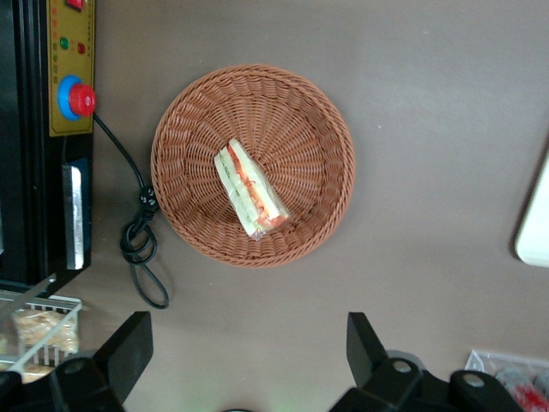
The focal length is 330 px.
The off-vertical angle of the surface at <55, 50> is 2 degrees.
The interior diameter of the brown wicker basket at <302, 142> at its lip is 272 millimeters.
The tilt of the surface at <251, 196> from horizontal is 44 degrees.
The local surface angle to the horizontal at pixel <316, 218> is 62 degrees.
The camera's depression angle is 74 degrees.
